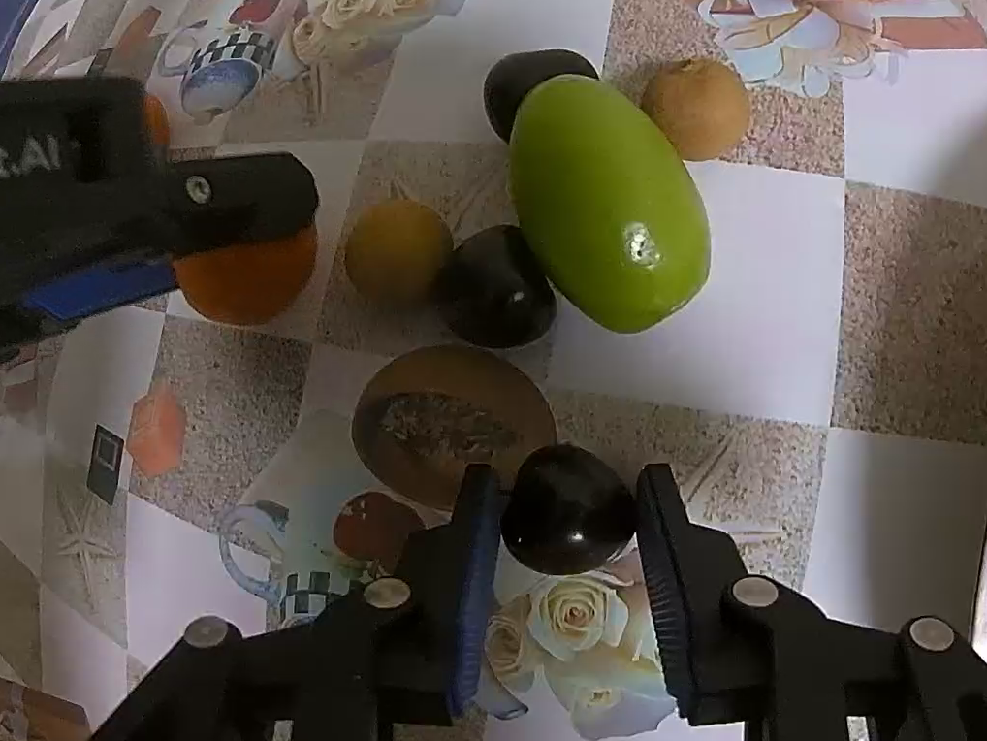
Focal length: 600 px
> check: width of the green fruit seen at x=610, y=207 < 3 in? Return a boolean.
True
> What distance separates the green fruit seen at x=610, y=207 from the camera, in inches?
4.3 in
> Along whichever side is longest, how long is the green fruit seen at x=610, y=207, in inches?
2.2 in
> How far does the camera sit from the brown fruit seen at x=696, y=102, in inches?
4.9 in
